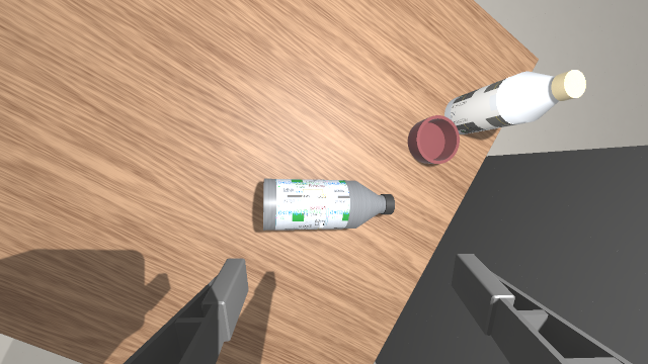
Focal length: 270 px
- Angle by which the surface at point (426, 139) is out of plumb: 90°
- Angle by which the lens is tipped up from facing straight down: 13°
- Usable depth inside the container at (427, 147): 27 mm
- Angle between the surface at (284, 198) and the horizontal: 19°
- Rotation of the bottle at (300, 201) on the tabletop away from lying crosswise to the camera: 2°
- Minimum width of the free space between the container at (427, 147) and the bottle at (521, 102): 9 mm
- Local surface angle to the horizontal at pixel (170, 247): 0°
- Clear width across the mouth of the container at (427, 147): 64 mm
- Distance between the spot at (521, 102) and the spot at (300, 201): 290 mm
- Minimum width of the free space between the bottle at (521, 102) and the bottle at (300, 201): 159 mm
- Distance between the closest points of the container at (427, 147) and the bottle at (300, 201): 78 mm
